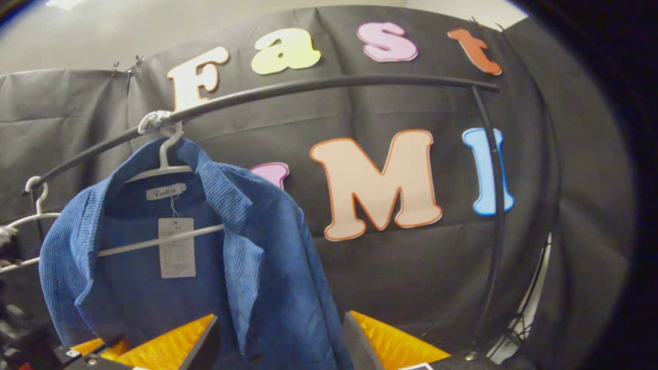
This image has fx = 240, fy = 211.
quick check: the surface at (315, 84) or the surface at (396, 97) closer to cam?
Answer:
The surface at (315, 84).
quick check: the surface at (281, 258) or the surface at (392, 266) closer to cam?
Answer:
The surface at (281, 258).
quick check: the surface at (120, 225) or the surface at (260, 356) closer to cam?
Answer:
The surface at (120, 225).
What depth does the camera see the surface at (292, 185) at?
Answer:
Approx. 26 inches.
